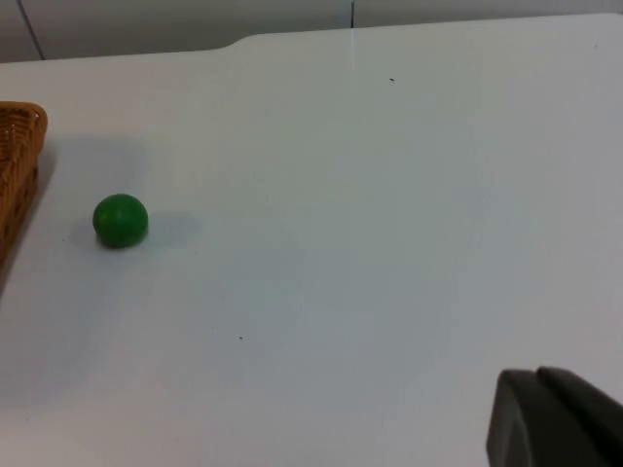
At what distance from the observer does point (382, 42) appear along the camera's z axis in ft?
2.39

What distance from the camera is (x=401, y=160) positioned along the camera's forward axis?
585mm

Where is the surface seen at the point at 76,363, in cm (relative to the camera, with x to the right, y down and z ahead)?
(-17.2, 8.3, 44.1)

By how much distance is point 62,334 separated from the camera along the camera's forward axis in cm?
45.8

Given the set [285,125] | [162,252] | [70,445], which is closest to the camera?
[70,445]

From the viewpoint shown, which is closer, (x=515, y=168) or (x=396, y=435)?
(x=396, y=435)

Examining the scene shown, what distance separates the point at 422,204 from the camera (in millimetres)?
543

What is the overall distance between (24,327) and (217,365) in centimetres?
15.6

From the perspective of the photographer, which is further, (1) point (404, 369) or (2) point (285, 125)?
(2) point (285, 125)

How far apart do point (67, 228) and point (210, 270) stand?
5.58 inches

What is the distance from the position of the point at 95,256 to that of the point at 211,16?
1.311 ft

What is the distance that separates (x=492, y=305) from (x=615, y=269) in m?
0.11

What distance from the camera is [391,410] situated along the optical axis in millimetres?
412

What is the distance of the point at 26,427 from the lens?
1.339 feet

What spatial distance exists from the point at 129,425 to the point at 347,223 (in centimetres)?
24.4

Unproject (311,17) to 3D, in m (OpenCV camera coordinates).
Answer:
(0.001, -0.301, 0.771)

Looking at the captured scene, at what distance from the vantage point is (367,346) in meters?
0.45

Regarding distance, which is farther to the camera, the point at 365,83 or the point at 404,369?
the point at 365,83

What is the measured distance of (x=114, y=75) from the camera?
688 millimetres

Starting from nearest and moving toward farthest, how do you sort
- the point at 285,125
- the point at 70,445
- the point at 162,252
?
the point at 70,445, the point at 162,252, the point at 285,125

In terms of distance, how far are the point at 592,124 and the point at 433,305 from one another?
0.972ft

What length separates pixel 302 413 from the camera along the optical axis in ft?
1.35

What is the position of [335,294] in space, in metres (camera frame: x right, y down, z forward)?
(0.020, 0.035, 0.478)
